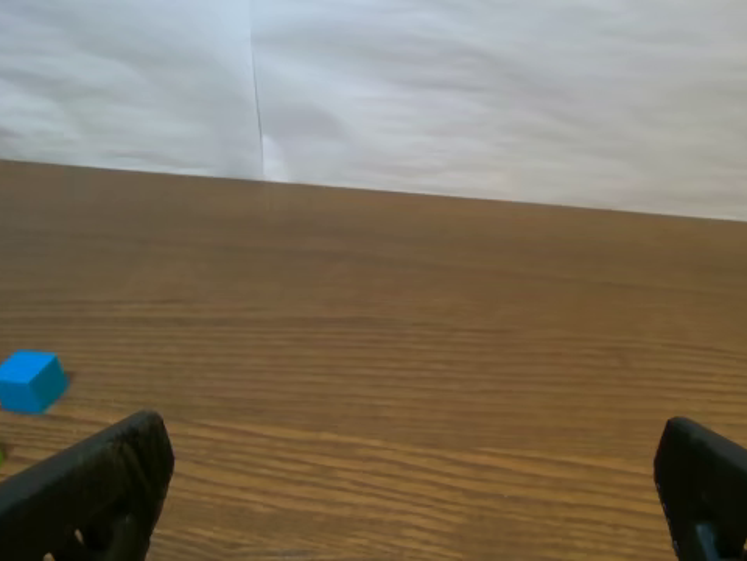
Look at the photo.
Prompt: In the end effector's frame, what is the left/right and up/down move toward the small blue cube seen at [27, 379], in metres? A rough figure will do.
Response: It's 0.24 m left and 0.12 m down.

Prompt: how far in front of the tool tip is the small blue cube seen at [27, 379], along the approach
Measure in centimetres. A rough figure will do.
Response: It's 17 cm.

